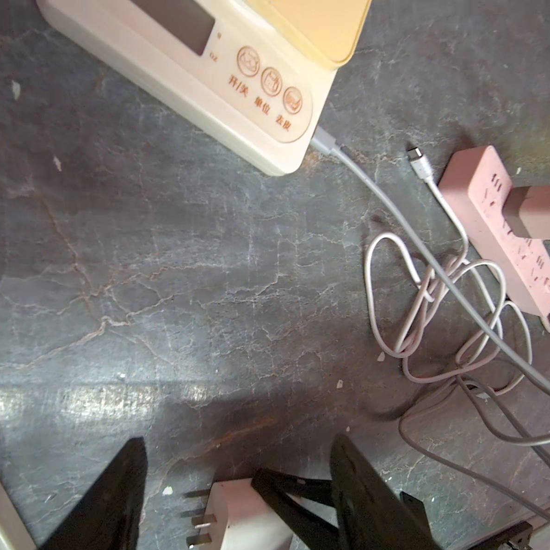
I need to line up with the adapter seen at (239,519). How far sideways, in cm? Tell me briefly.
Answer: 0.1 cm right, more or less.
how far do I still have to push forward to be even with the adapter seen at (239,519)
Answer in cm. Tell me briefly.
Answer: Approximately 4.4 cm.
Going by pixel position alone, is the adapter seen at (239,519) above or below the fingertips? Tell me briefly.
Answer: In the image, the adapter seen at (239,519) is below the fingertips.
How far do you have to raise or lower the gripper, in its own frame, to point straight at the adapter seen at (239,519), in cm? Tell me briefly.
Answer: Approximately 12.2 cm down.
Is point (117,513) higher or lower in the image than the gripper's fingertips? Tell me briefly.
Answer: Point (117,513) is lower in the image.
